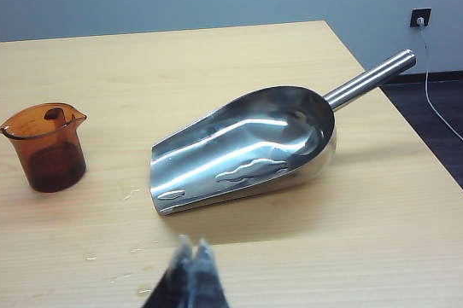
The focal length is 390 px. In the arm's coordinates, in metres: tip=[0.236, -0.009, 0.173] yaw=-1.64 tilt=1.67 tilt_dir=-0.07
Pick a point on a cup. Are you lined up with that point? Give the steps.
Cup: at (43, 146)
Going straight down, the gripper lands: below the picture
Offset right in the picture ~ -0.159 m
Offset up in the picture ~ 0.205 m
Picture right, in the arm's axes = (cos(yaw), sin(yaw)) = (cos(-1.64), sin(-1.64)) = (-0.069, -0.998)
Picture up, in the arm's axes = (-sin(yaw), cos(yaw)) = (0.998, -0.069)
Move = offset right * picture right + offset up * picture up = -0.159 * (-0.069, -0.998) + 0.205 * (0.998, -0.069) = (0.216, 0.145) m
New position = tip + move = (0.236, -0.009) + (0.216, 0.145) = (0.452, 0.136) m
Length of the move = sqrt(0.216**2 + 0.145**2) = 0.260 m
Lined up (within 0.02 m)? 0.260 >= 0.02, so no
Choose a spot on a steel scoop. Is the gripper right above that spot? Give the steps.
Steel scoop: at (248, 144)
Going straight down, the gripper lands: below the picture
Offset right in the picture ~ 0.012 m
Offset up in the picture ~ 0.236 m
Picture right, in the arm's axes = (cos(yaw), sin(yaw)) = (cos(-1.64), sin(-1.64)) = (-0.069, -0.998)
Picture up, in the arm's axes = (-sin(yaw), cos(yaw)) = (0.998, -0.069)
Move = offset right * picture right + offset up * picture up = 0.012 * (-0.069, -0.998) + 0.236 * (0.998, -0.069) = (0.235, -0.028) m
New position = tip + move = (0.236, -0.009) + (0.235, -0.028) = (0.471, -0.037) m
Length of the move = sqrt(0.235**2 + (-0.028)**2) = 0.237 m
Lined up (within 0.02 m)? 0.237 >= 0.02, so no
